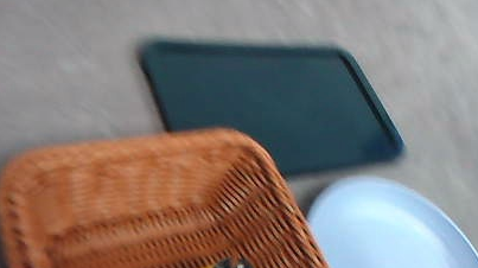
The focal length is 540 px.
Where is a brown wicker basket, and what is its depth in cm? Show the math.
Position in the image: (107, 222)
Endpoints: (6, 257), (318, 251)
Size in pixels = sqrt((318 - 6)^2 + (257 - 251)^2) = 312 px
Real size: about 20.2 cm
Depth = focal length * real size / size in pixels = 540 * 20.2 / 312 = 35.0 cm
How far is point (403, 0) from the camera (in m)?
0.793
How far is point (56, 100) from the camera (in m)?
0.434
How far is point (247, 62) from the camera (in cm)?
55.7
